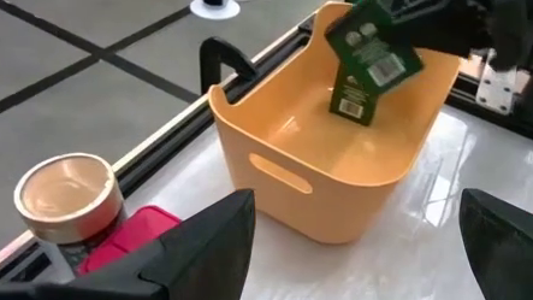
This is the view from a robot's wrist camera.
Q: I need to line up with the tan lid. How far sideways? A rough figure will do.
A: Roughly 18 centimeters to the left.
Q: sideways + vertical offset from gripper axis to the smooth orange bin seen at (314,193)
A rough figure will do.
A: Move the gripper 2 centimeters to the left and 9 centimeters down.
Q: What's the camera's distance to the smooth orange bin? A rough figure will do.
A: It's roughly 32 centimeters from the lens.
